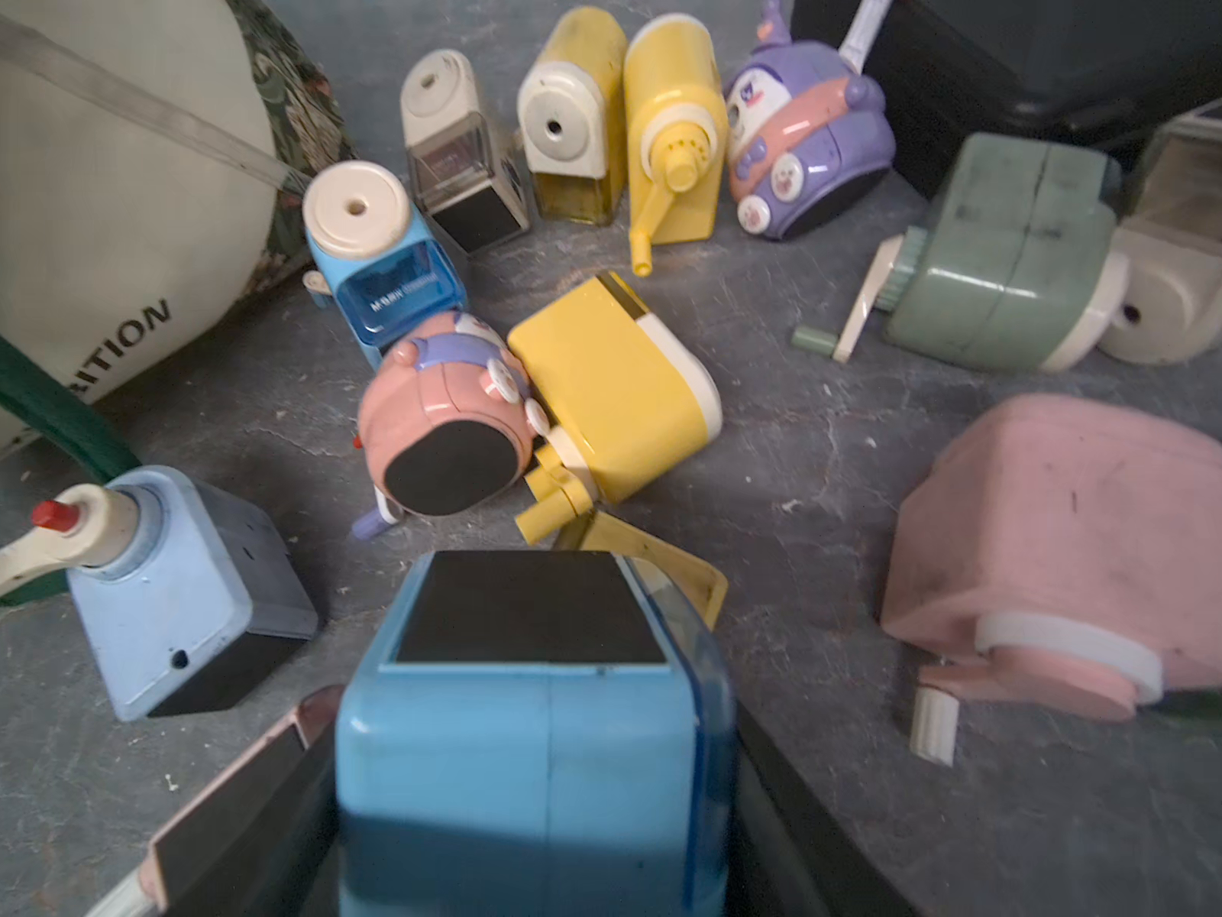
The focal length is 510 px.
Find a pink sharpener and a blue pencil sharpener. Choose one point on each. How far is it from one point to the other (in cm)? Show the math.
Pink sharpener: pixel (1065, 565), depth: about 13.2 cm
Blue pencil sharpener: pixel (535, 740), depth: about 6.4 cm
Offset in the image plane: about 13.5 cm
Depth offset = 13.2 - 6.4 = 6.8 cm
Distance = sqrt(offset in the image plane^2 + depth offset^2) = sqrt(13.5^2 + 6.8^2) = 15.1 cm
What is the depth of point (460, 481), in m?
0.216
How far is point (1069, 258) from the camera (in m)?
0.194
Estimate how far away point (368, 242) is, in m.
0.240
